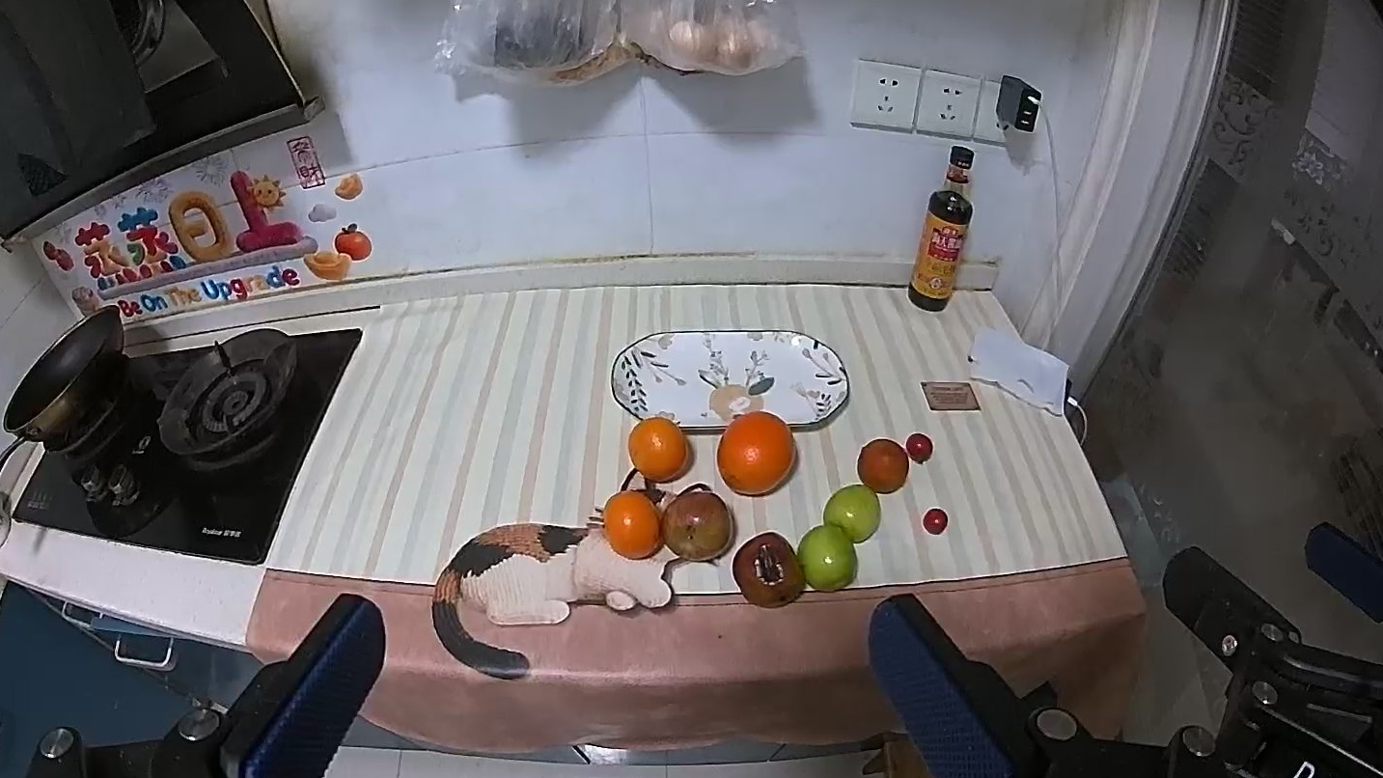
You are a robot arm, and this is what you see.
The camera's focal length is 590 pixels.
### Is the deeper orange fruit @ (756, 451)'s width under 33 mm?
no

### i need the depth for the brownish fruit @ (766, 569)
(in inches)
About 19.1 in from the camera.

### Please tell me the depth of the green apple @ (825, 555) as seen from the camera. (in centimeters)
The depth is 49.6 cm.

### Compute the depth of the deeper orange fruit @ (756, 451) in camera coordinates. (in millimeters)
565 mm or so.

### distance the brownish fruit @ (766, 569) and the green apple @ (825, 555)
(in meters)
roughly 0.059 m

